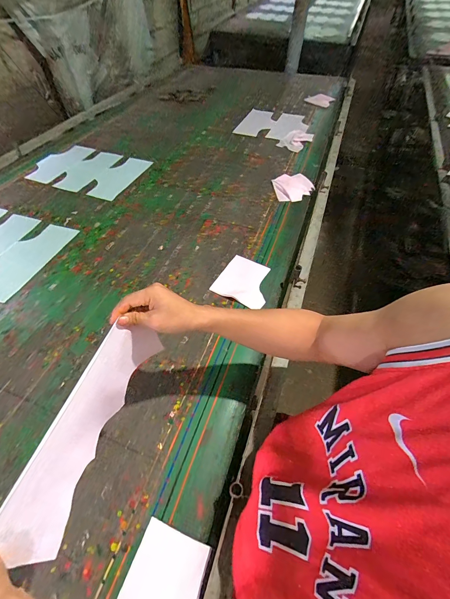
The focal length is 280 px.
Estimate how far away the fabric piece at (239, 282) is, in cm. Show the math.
Edges: (214, 280), (265, 303)
Actual size ≈ 15.2 cm
Size in pixels = √((265 - 214)² + (303 - 280)²) = 56 px
Distance = focal length · actual size / size in pixels = 280 · 15.2 / 56 = 76.0 cm
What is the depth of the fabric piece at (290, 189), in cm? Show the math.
Edges: (273, 188), (314, 188)
Actual size ≈ 15.6 cm
Size in pixels = 314 - 273 = 41 px
Distance = focal length · actual size / size in pixels = 280 · 15.6 / 41 = 106.5 cm
